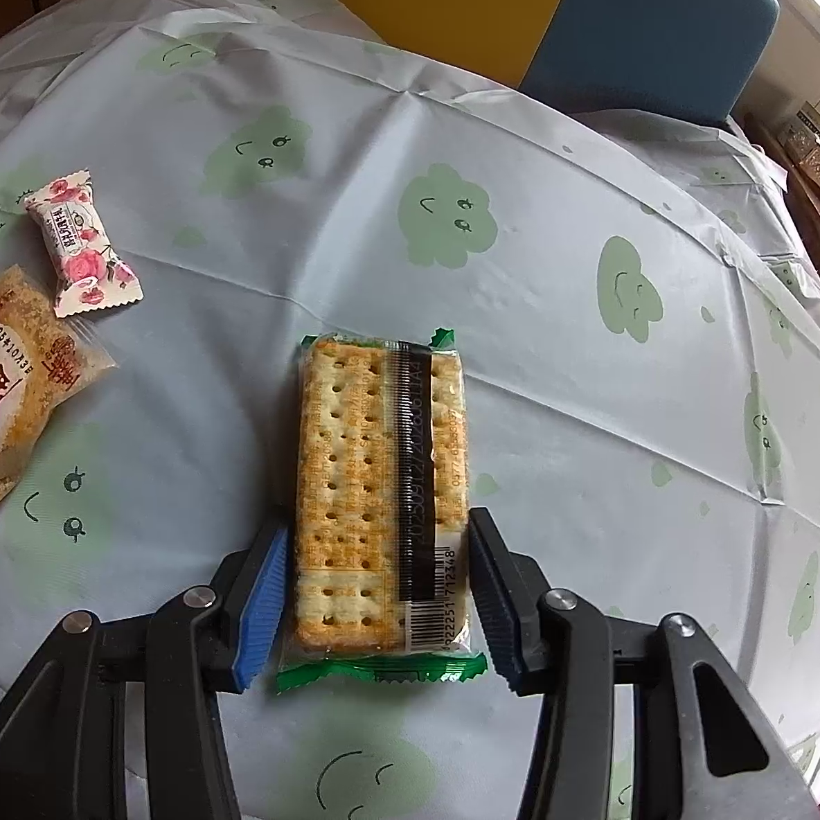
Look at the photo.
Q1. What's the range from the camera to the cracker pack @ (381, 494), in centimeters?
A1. 10.8cm.

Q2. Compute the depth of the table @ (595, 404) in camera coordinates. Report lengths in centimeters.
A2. 15.6cm.

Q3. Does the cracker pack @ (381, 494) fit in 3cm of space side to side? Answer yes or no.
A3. No.

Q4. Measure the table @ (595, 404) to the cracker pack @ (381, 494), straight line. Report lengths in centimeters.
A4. 10.2cm.

